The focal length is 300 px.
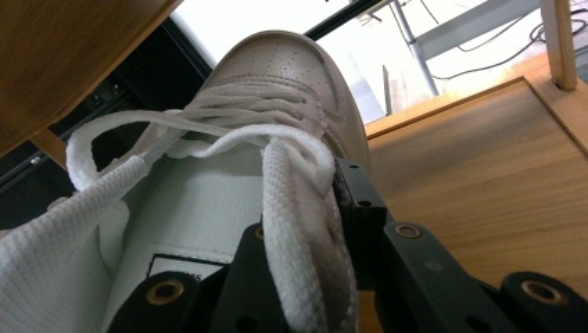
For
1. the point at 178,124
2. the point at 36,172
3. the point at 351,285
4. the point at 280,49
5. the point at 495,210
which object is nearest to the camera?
the point at 351,285

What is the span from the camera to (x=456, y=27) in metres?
1.461

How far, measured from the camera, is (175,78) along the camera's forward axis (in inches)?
61.16

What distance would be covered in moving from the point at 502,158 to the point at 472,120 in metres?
0.047

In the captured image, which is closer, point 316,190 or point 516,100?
point 316,190

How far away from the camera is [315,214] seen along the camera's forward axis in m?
0.076

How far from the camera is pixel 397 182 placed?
0.681 feet

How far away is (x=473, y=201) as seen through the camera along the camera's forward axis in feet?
0.531

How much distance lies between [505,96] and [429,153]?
0.064 meters

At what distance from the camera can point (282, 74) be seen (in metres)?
0.166

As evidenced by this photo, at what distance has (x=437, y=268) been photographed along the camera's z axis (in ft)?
0.202

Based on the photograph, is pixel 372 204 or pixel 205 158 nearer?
pixel 372 204

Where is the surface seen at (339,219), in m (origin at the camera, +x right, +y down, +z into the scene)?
(0.013, 0.015, 0.085)

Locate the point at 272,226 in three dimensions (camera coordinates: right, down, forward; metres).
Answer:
(-0.005, 0.014, 0.070)

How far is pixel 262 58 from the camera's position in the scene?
0.565 feet

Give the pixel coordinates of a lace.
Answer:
(294,229)

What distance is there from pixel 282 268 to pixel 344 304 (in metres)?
0.016

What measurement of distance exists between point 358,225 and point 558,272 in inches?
3.84
